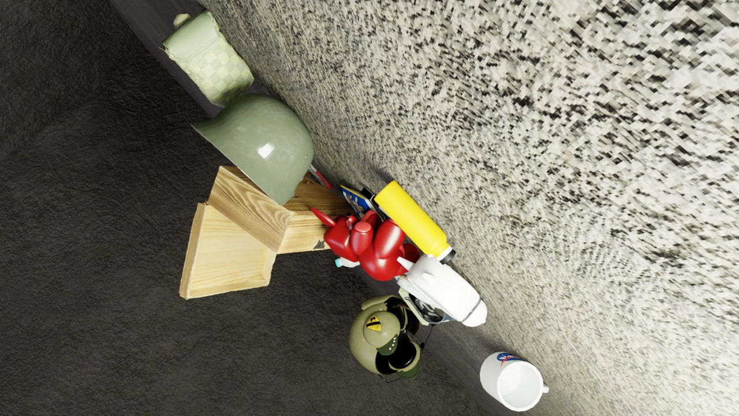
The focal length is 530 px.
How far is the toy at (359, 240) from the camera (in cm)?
105.6
